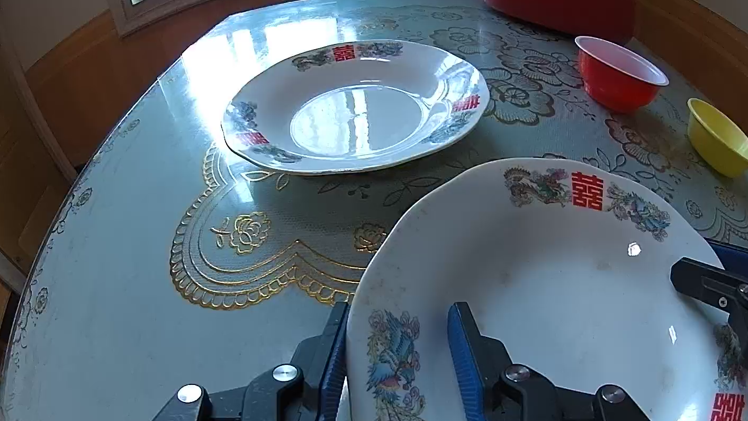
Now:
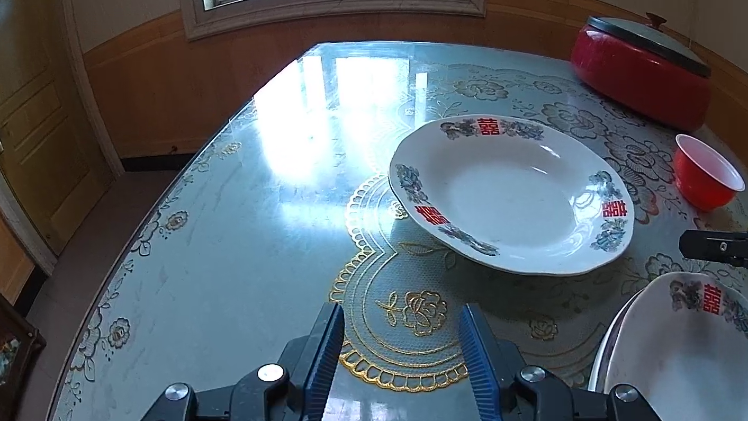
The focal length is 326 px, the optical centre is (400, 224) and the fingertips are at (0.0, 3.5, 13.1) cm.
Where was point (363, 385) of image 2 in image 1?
[190, 306]
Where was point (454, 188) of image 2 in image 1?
[300, 114]
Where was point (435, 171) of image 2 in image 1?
[279, 102]
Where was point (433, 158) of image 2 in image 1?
[278, 90]
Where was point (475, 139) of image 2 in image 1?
[328, 66]
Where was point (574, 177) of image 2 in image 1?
[430, 82]
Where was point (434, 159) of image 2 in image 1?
[280, 91]
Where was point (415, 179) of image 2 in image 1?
[251, 111]
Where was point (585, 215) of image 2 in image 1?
[433, 114]
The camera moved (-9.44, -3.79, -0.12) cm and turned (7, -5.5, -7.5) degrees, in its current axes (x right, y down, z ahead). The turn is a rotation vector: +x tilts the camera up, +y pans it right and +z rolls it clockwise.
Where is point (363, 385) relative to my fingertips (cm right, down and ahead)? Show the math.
Match in image 1: (190, 306)
Lens distortion: too large to triangulate
Estimated depth ≈ 16.5 cm
Right of the camera ≈ -2.1 cm
Down from the camera ≈ 9.0 cm
Offset = (right, down, depth) − fingertips = (-2.1, 9.0, 16.5) − (0.0, 3.5, 13.1) = (-2.1, 5.5, 3.4) cm
Would the fingertips close on that exact spot? no
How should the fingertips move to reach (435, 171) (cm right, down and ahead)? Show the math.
Match in image 1: (279, 102)
Lens distortion: too large to triangulate
Estimated depth ≈ 26.8 cm
Right of the camera = (x − centre x) × depth / focal length = (435 − 400) × 26.8 / 326 = 2.9 cm
Down from the camera = (y − centre y) × depth / focal length = (171 − 224) × 26.8 / 326 = -4.4 cm
Offset = (right, down, depth) − fingertips = (2.9, -4.4, 26.8) − (0.0, 3.5, 13.1) = (2.9, -7.9, 13.7) cm
Would the fingertips close on that exact spot? no
